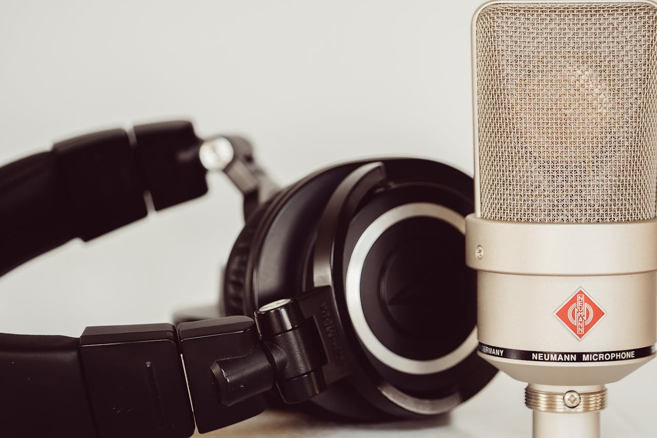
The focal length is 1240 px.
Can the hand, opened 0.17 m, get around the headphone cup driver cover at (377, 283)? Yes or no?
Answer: yes
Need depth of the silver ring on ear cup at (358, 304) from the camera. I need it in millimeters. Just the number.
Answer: 384
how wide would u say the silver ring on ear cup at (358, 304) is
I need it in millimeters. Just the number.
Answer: 51
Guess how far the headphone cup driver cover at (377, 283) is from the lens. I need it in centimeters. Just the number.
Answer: 38.8
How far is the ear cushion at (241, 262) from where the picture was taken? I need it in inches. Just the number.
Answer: 16.3
